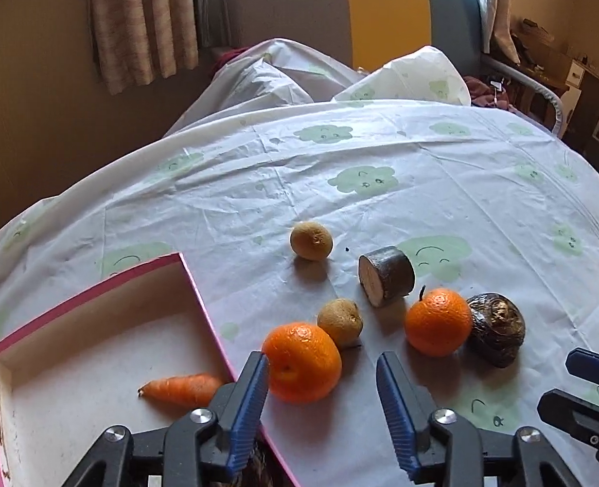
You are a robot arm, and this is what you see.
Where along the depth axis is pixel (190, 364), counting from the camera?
approximately 154 mm
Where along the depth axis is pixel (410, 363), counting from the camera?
approximately 154 mm
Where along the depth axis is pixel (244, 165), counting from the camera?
approximately 283 mm
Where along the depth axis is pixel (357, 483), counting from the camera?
approximately 109 mm
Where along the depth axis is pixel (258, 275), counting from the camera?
approximately 200 mm
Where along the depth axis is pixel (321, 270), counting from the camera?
approximately 202 mm
